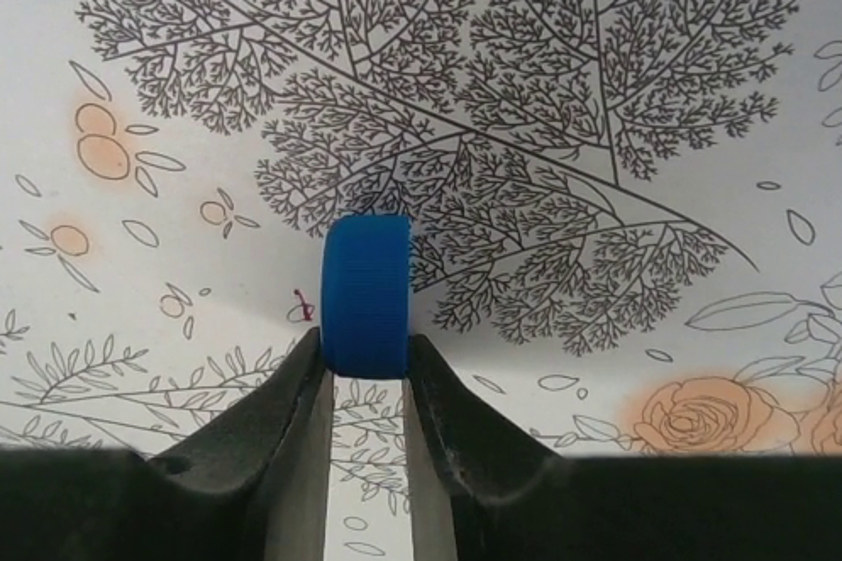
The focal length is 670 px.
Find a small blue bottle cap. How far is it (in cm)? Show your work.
Pixel: (366, 248)
Edge pixels: (365, 216), (365, 377)
Span in the image = 377 - 216 = 161 px
True span ≈ 3.0 cm
Depth = focal length × true span / span in the image = 670 × 3.0 / 161 = 12.5 cm
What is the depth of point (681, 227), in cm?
12.6
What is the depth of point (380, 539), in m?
0.188
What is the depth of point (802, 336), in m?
0.135
